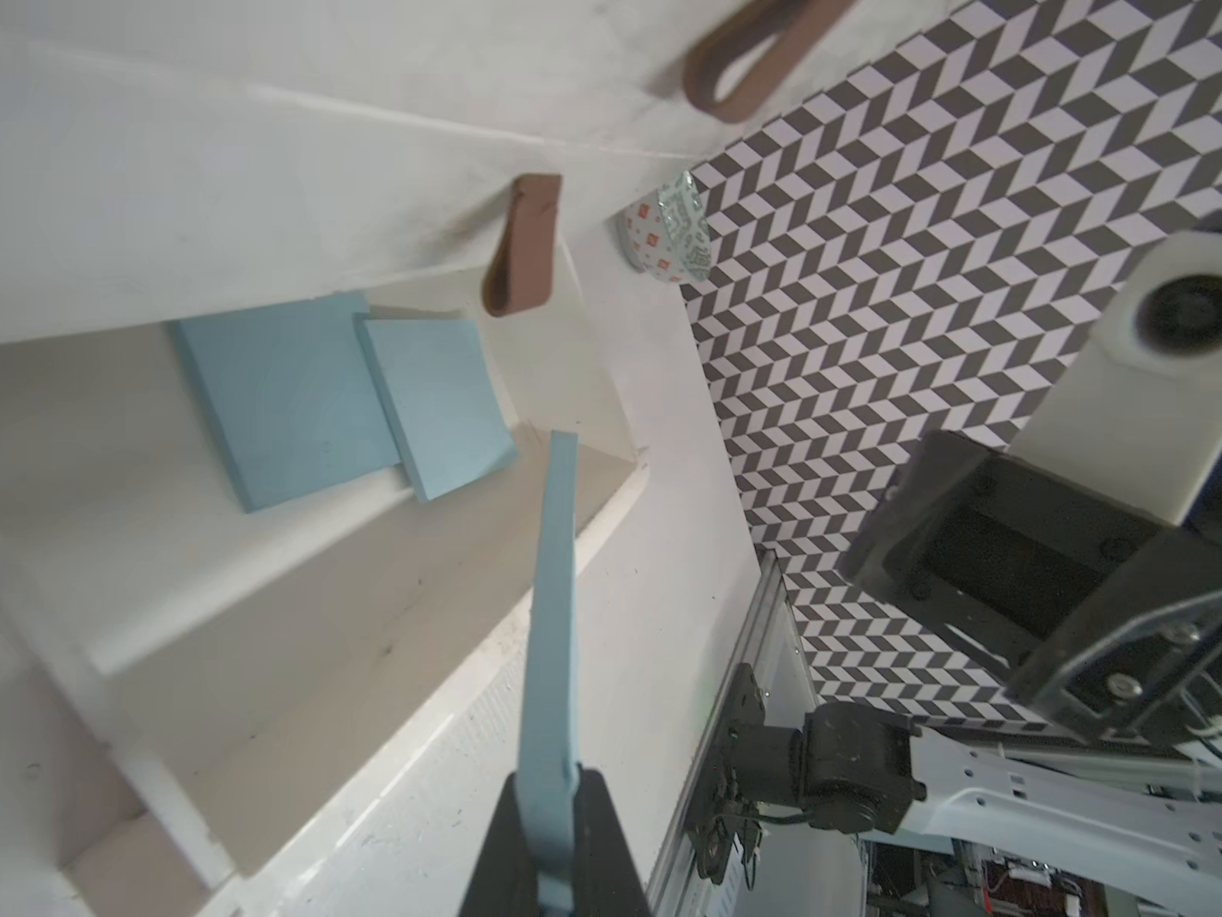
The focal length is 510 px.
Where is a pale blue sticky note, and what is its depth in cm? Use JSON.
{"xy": [275, 361], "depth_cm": 19.9}
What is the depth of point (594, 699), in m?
0.354
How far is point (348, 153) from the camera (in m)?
0.082
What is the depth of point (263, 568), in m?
0.193
